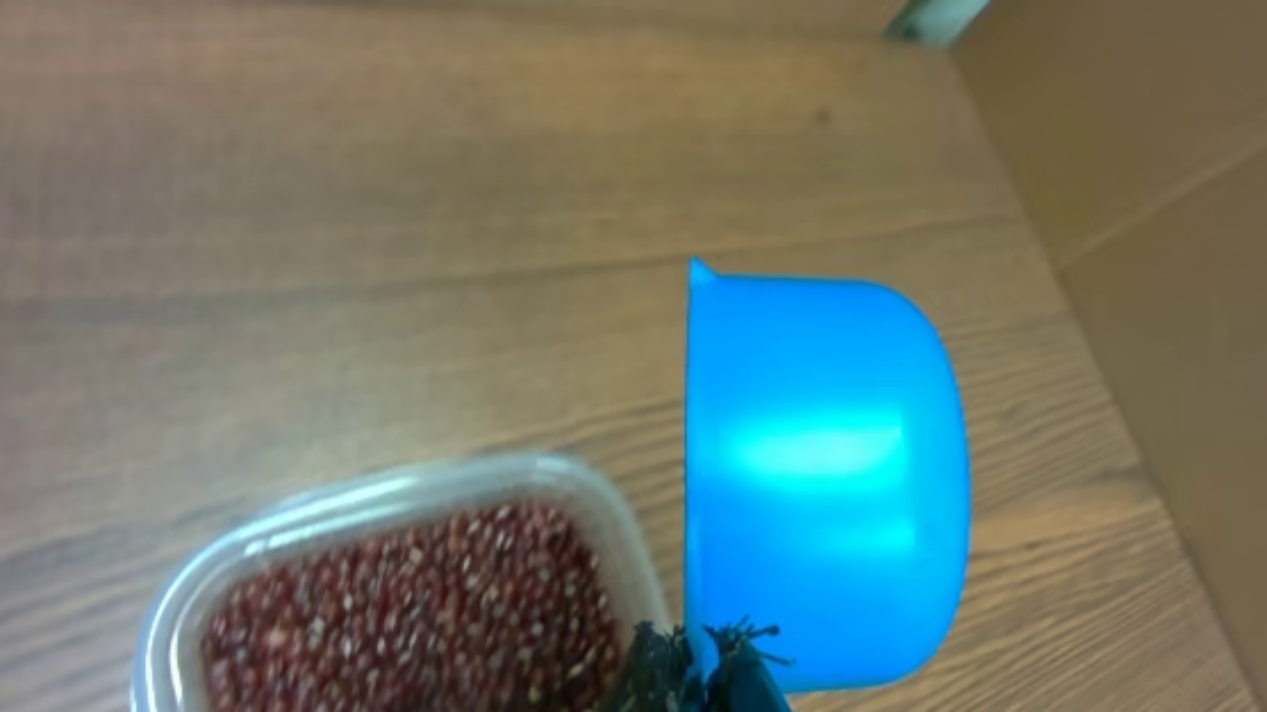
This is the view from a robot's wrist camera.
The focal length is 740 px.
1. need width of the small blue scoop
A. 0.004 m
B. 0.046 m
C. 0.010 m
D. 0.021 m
B.
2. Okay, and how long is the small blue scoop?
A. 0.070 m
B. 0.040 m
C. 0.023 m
A.
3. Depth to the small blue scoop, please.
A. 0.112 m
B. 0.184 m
A.
